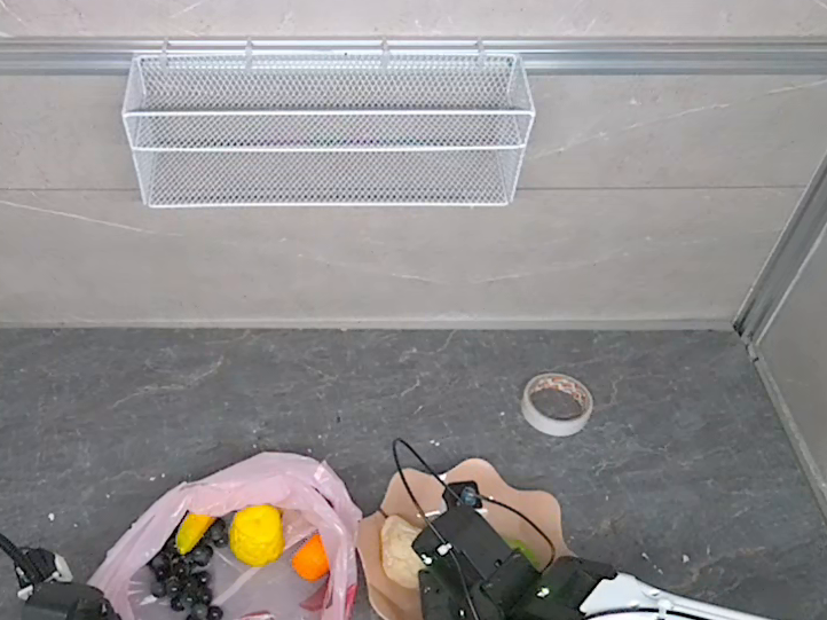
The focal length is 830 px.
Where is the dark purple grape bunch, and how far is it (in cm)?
(183, 579), 93.7 cm
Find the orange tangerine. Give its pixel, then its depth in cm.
(310, 560), 93.8 cm
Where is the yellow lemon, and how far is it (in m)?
(257, 534), 0.950 m
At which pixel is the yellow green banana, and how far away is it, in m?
(193, 528), 0.905 m
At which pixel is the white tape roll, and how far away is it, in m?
(533, 420), 1.109 m
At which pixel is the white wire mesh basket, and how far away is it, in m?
(199, 146), 0.894 m
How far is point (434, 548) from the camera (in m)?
0.688
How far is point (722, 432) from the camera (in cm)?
111.6
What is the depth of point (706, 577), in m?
0.984
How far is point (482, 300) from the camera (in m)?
1.226
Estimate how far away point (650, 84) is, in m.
0.976
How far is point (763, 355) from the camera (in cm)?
126.8
